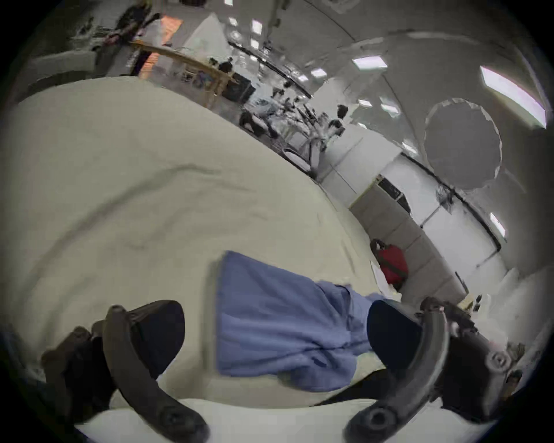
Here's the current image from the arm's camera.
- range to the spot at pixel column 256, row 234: 33 centimeters
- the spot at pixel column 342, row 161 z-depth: 322 centimeters
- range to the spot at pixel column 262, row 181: 58 centimeters
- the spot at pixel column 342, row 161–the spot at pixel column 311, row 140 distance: 117 centimeters
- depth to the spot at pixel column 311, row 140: 242 centimeters
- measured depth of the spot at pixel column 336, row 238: 68 centimeters
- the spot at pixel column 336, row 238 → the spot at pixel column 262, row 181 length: 39 centimeters
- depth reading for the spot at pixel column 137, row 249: 15 centimeters
